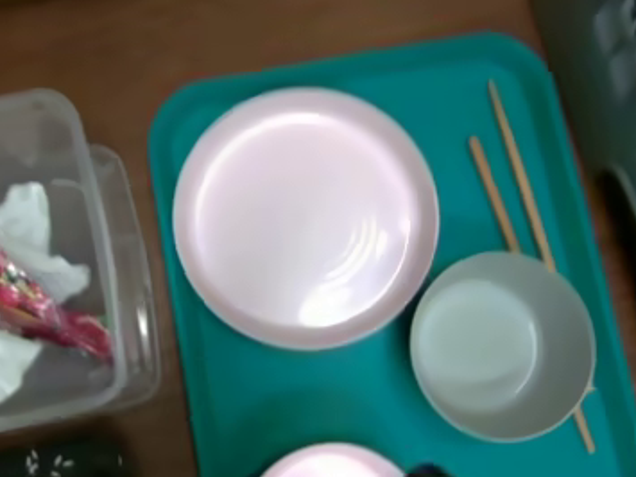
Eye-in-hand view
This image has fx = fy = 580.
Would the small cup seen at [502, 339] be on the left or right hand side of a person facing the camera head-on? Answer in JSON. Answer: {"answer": "left"}
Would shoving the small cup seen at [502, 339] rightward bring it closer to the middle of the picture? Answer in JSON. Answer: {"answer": "no"}
